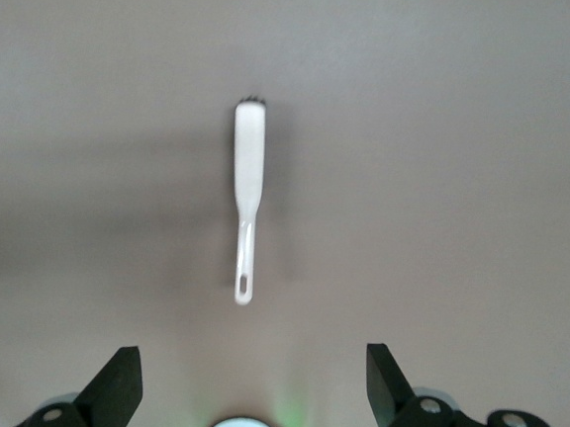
How much distance separates the camera from point 290,19 (millimetres)? Tell me briefly.
=> It's about 503 millimeters away.
Does the gap between the lens and point 433,402 exceed 200 millimeters?
=> No.
How far off is point 30,15 from whoever took this picture (millimetres)? Tell me briefly.
=> About 490 millimeters.
Camera distance of point 561,270 (millimetres)? Tell me briefly.
=> The camera is 638 millimeters from point 561,270.
please estimate depth for point 450,211
(in millimetres) Tell me briefly.
=> I'd say 598 millimeters.
In three-dimensional space, how far apart are point 482,214 and point 450,211 (millimetres)? Tell me briefly.
=> Best guess: 52 millimeters.
So how far is point 561,270 from point 145,347 (millimetres)? Tell me briefly.
=> That's roughly 714 millimeters.
